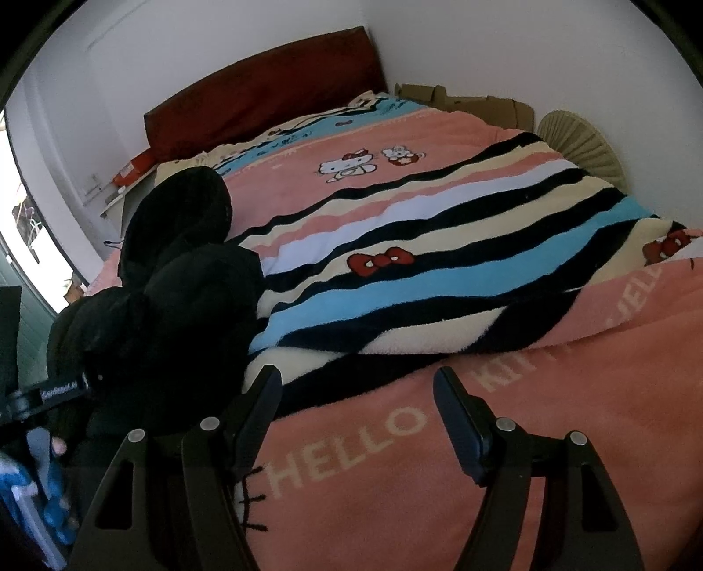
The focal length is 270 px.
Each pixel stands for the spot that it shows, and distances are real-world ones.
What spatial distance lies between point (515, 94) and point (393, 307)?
2.316ft

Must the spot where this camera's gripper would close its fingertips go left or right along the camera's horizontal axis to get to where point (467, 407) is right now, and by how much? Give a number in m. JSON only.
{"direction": "right", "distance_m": 0.036}

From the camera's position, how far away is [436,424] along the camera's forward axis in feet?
0.49

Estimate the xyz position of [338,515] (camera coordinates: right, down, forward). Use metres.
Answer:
(-0.011, 0.122, 0.116)

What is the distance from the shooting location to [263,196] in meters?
0.61

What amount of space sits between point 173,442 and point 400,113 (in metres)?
1.14

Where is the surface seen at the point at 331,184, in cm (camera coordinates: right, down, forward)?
(-5.6, -24.3, 53.5)

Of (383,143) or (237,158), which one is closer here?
(383,143)

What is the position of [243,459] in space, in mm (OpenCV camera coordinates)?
(-35, 49, 67)

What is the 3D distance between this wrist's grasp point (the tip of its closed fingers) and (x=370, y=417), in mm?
57

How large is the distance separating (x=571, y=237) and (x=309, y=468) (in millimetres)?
359

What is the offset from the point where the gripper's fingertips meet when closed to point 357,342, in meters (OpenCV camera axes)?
(-0.002, -0.005, 0.067)

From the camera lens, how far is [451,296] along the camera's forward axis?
0.22 m

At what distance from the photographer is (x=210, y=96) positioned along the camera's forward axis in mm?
1040

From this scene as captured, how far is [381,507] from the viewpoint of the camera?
0.388ft

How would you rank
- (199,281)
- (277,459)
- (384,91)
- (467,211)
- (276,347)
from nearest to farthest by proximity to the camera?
(277,459) → (276,347) → (199,281) → (467,211) → (384,91)

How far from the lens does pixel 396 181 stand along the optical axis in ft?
1.55

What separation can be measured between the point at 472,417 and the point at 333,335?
0.14m

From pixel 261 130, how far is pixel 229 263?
4.568ft

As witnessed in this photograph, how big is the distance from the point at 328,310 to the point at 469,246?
0.18m

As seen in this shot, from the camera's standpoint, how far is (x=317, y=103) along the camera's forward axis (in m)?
1.23

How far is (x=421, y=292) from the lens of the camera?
0.23 meters

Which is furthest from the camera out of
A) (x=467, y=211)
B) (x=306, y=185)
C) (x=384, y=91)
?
(x=384, y=91)

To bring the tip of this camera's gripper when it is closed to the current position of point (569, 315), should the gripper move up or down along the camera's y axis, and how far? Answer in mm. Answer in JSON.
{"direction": "up", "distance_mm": 25}

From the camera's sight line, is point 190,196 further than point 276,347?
Yes

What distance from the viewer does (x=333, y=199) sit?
45.9 centimetres

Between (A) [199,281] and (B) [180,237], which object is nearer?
(A) [199,281]
